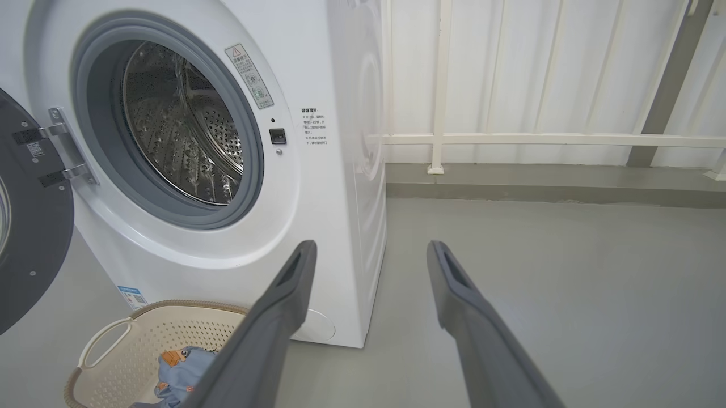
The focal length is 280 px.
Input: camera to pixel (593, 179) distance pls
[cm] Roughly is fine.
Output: about 106 centimetres
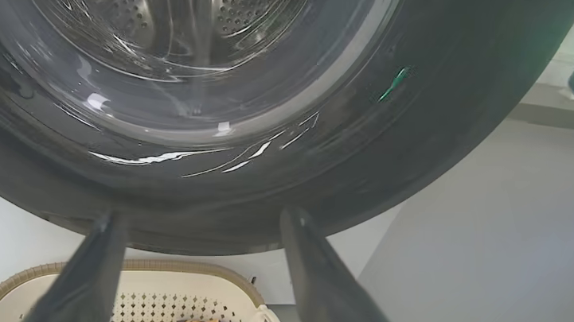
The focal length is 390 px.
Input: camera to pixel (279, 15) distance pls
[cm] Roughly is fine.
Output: about 35 centimetres
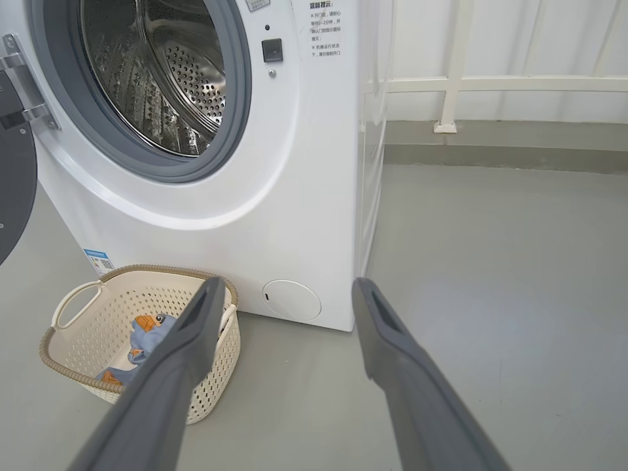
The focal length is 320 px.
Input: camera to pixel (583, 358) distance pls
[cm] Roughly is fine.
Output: about 53 centimetres
